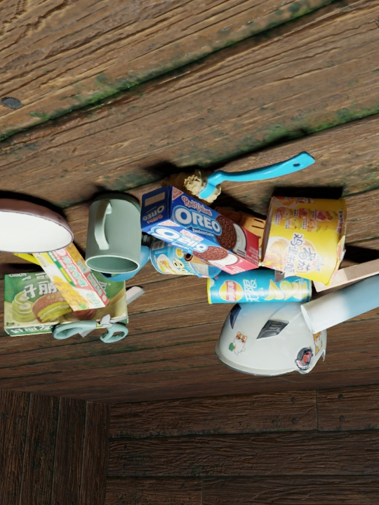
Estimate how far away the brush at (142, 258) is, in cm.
116.8
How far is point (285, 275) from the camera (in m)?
1.133
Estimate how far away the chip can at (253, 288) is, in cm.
132.5
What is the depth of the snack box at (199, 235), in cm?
93.6
